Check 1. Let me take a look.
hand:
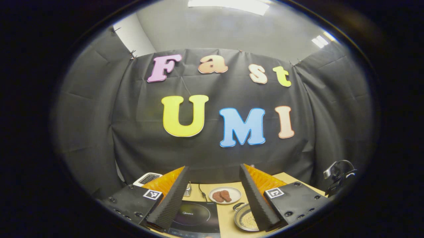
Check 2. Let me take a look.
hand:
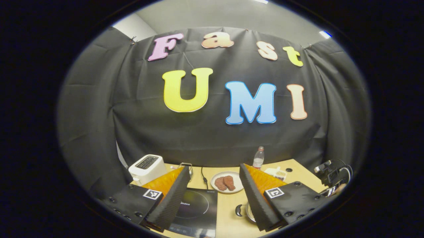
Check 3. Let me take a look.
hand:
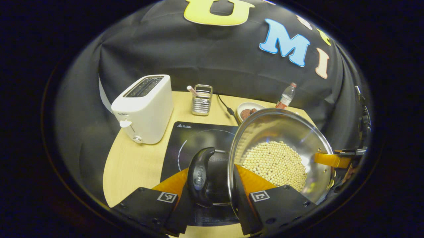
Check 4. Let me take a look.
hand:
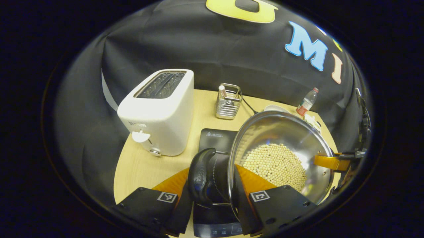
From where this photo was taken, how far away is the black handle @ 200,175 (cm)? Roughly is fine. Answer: That's 10 centimeters.
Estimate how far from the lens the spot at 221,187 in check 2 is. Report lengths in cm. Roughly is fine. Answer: 46 centimeters from the camera.
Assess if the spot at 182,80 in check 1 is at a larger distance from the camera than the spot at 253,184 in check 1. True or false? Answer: true
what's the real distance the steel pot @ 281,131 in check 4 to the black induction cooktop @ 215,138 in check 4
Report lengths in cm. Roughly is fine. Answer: Approximately 17 centimeters.
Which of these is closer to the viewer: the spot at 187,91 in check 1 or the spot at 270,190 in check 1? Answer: The spot at 270,190 in check 1.
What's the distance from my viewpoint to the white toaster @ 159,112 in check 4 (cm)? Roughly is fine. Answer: The camera is 14 centimeters from the white toaster @ 159,112 in check 4.
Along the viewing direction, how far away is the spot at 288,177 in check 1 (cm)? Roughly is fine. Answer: It's roughly 57 centimeters from the lens.
